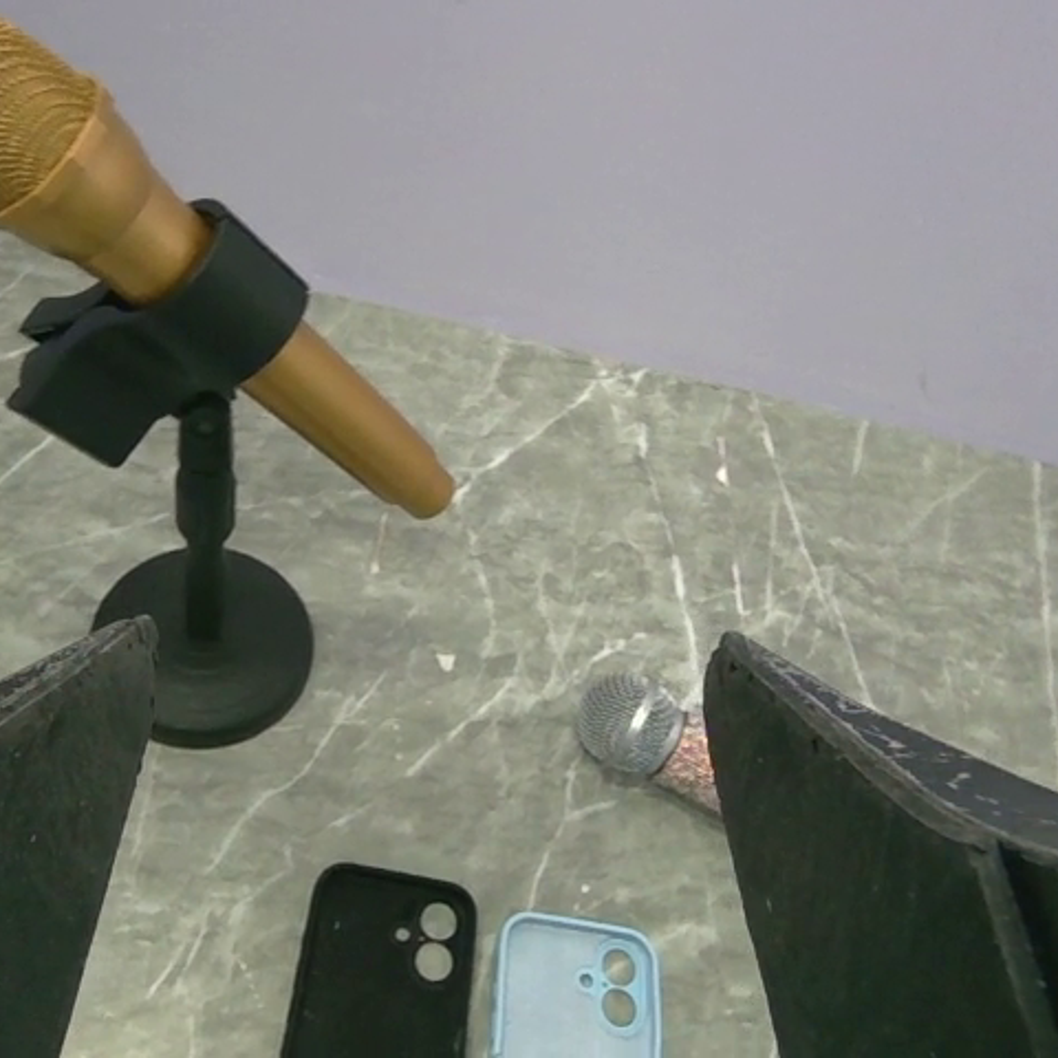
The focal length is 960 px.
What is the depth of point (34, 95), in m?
0.236
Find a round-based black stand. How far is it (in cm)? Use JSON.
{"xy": [208, 642], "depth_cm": 47.0}
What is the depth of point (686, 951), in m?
0.455
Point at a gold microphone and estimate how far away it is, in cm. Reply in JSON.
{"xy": [131, 221], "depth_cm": 26.3}
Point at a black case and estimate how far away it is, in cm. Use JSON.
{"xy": [384, 959], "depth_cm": 41.9}
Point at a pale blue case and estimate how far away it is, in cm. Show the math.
Location: (571, 981)
Edges: (494, 985), (657, 985)
Apparent size = 657 − 494 = 163 px
Actual size ≈ 7.7 cm
Distance from the camera = focal length × actual size ÷ apparent size = 960 × 7.7 ÷ 163 = 45.3 cm
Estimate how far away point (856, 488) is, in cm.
67.2
